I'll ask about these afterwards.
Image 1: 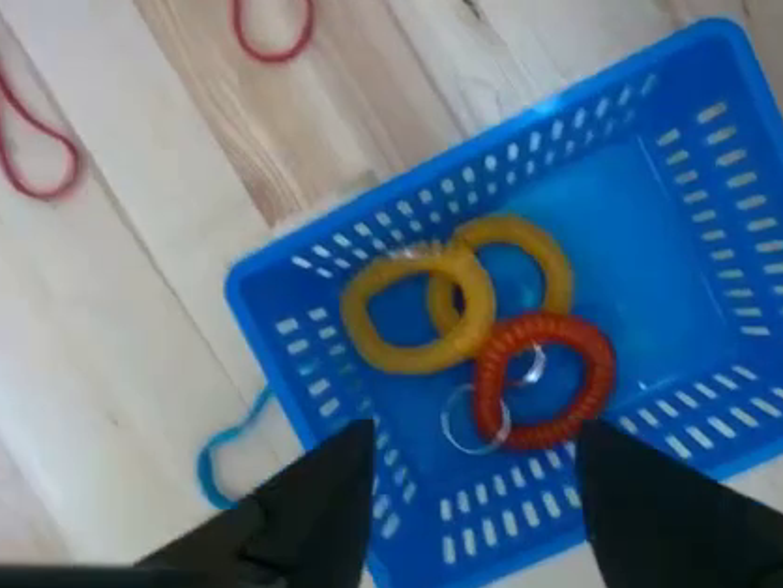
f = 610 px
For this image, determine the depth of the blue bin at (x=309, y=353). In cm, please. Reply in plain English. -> The blue bin at (x=309, y=353) lies at roughly 19.3 centimetres from the camera.
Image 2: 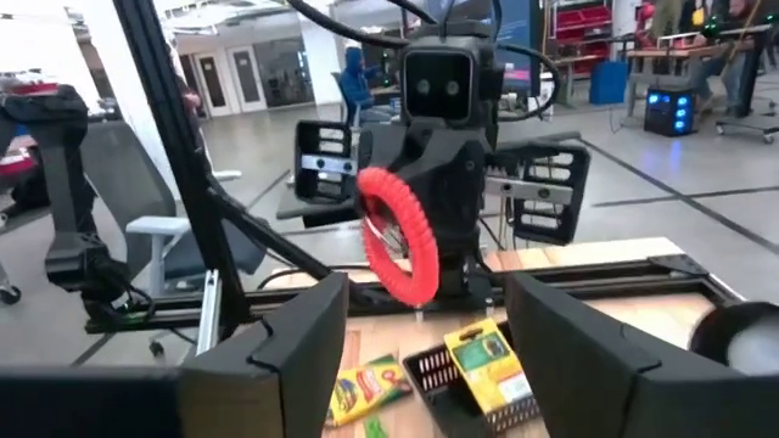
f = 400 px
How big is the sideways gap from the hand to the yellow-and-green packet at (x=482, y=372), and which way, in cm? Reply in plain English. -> The arm's lateral step to align the jaws with the yellow-and-green packet at (x=482, y=372) is 9.4 centimetres to the right.
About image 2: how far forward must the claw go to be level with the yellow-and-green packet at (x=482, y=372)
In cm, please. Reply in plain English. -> Ignoring sideways offset, the yellow-and-green packet at (x=482, y=372) is ahead of the fingertips along the tool axis by 26.5 centimetres.
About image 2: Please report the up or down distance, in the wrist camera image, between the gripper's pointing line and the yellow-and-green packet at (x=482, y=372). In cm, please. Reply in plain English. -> On the wrist cam picture, the yellow-and-green packet at (x=482, y=372) is away from where the fingers aim, vertically, by 26.5 centimetres down.
